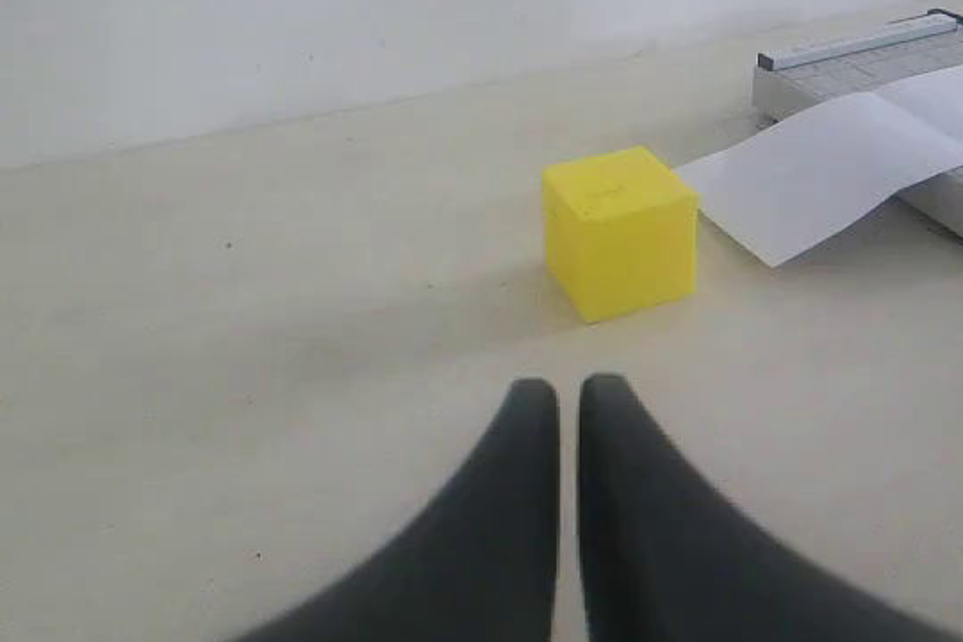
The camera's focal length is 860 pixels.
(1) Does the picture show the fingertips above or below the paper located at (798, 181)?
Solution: Below
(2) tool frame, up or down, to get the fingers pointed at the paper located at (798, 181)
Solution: Down
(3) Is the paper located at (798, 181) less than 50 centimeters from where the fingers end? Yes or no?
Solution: Yes
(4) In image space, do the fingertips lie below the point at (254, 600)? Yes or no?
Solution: No
